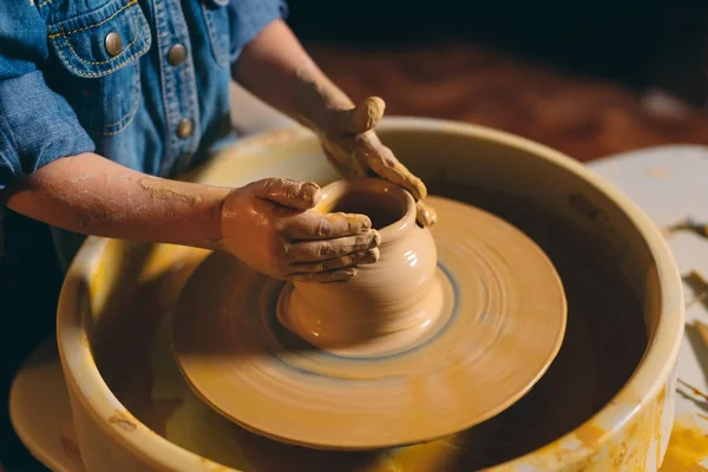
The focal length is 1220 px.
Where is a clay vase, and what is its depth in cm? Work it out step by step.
Pixel: (374, 286)
Endpoints: (343, 348), (406, 191)
Apparent size = sqrt((406 - 343)**2 + (348 - 191)**2) = 169 px
Real size ~ 12.5 cm
Depth = focal length * real size / apparent size = 1220 * 12.5 / 169 = 90.2 cm
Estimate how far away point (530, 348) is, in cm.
89.8
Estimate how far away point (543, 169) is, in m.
1.062
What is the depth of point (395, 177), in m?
0.935
